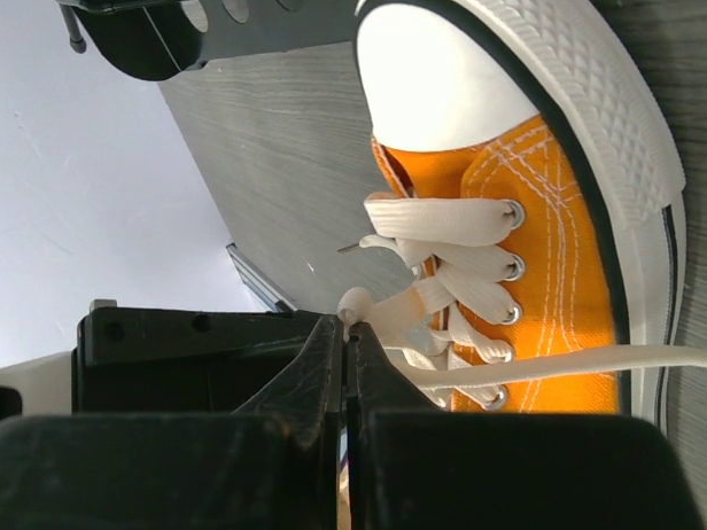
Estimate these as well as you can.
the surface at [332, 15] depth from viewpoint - 19 cm
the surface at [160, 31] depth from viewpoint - 30 cm
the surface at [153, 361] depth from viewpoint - 19 cm
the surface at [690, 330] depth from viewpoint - 15 cm
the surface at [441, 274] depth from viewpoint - 15 cm
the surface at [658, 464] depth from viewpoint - 3 cm
